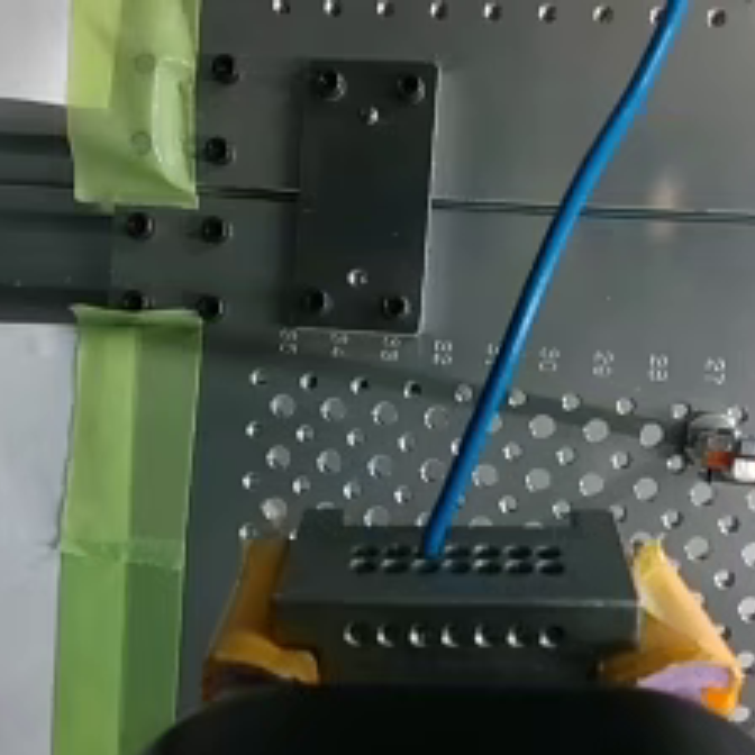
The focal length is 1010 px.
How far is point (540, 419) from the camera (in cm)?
37.7
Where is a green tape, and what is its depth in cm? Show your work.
Position in the image: (136, 348)
Opposite edges: (63, 557), (184, 565)
Size in the image = √((184 - 63)² + (565 - 557)²) = 121 px
Physical size ≈ 4.9 cm
Distance from the camera = focal length × physical size / size in the image = 1010 × 4.9 / 121 = 40.9 cm
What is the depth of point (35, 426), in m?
0.403
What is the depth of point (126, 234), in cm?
39.5
